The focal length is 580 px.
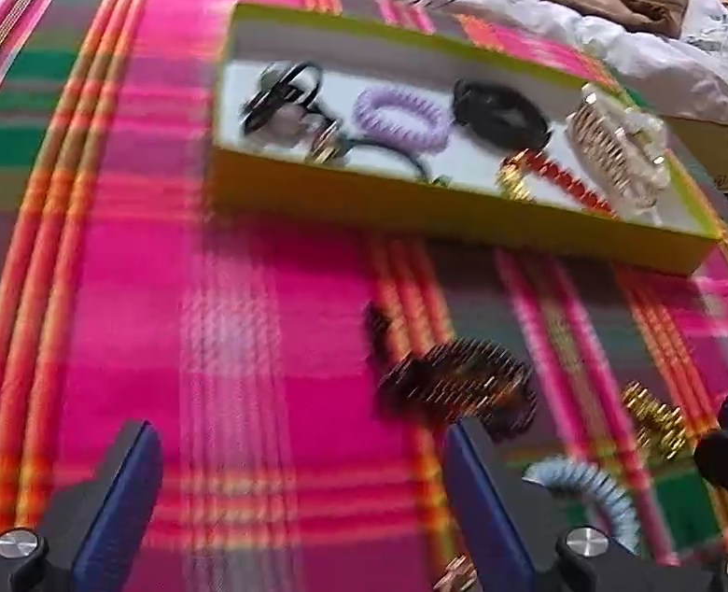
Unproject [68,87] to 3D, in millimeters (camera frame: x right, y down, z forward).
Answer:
(-150, -107, 252)

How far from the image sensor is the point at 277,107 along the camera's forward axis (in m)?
0.260

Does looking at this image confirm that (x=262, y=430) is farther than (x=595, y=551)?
Yes

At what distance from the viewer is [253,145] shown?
257 mm

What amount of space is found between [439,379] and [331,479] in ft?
0.170

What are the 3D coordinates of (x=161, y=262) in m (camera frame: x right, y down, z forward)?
(-0.075, -0.012, 0.203)

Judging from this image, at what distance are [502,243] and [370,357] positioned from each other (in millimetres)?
96

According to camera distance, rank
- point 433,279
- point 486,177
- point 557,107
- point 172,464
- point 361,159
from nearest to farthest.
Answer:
1. point 172,464
2. point 433,279
3. point 361,159
4. point 486,177
5. point 557,107

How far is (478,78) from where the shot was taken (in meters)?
0.352

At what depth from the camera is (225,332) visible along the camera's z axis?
0.634ft

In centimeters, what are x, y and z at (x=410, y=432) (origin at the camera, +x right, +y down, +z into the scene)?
(1.6, 4.6, 19.1)

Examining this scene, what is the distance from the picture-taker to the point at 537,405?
21.4 cm

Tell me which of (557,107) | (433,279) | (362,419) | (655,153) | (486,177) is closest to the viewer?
(362,419)

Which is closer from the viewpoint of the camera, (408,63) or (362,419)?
(362,419)

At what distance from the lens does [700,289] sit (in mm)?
306

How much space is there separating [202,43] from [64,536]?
0.307m

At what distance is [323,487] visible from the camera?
0.169m

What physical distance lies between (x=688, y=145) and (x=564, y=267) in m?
0.877

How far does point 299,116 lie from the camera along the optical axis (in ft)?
0.856

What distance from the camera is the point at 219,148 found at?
0.203 meters

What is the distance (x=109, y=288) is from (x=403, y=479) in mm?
120

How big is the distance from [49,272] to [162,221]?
0.051 meters
